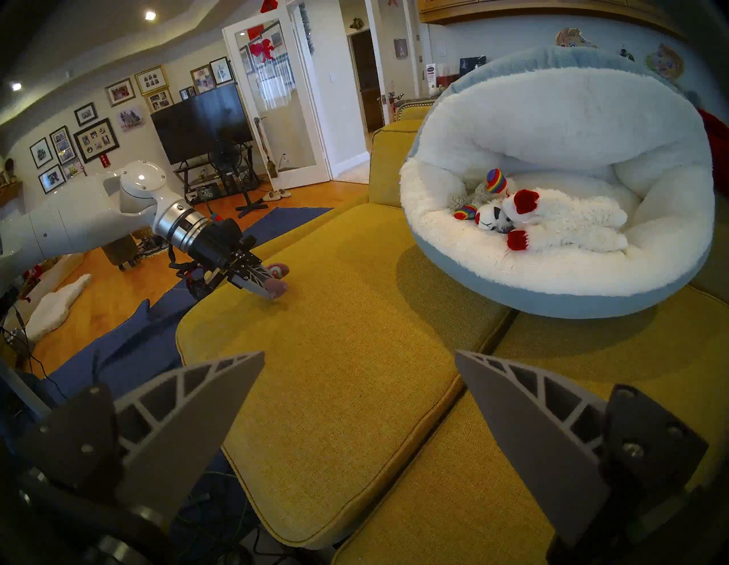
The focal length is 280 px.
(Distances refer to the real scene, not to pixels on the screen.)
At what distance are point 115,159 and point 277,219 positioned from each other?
320.0cm

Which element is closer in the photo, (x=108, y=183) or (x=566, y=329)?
(x=566, y=329)

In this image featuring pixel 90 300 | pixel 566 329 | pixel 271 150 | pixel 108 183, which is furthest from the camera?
pixel 271 150

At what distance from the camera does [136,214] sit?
0.42m

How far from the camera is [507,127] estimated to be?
14.52 inches

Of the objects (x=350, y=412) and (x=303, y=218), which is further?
(x=303, y=218)

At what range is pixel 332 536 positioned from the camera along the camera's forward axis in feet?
0.95

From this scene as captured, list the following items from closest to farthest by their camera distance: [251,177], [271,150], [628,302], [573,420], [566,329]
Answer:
[573,420], [628,302], [566,329], [271,150], [251,177]

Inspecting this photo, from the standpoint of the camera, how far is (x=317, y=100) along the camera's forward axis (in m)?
3.08

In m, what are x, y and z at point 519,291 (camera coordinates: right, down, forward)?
(0.199, 0.015, 0.333)

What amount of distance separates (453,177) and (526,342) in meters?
0.30

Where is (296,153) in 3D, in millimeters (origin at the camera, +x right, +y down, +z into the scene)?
(-830, -1653, 3538)

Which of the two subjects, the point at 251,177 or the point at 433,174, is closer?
the point at 433,174

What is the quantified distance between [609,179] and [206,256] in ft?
2.40

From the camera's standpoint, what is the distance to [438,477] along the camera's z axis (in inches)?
10.98

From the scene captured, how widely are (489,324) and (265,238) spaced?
2235 mm

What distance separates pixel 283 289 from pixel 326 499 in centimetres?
34.6

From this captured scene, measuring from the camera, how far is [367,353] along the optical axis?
1.375 feet

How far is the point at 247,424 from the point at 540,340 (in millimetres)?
438

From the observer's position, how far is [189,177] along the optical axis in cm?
418.8

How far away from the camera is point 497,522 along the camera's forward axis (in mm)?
220

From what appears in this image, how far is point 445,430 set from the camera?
32.6 centimetres

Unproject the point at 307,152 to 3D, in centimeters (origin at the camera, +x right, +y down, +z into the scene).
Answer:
(-67.3, -162.4, 346.8)
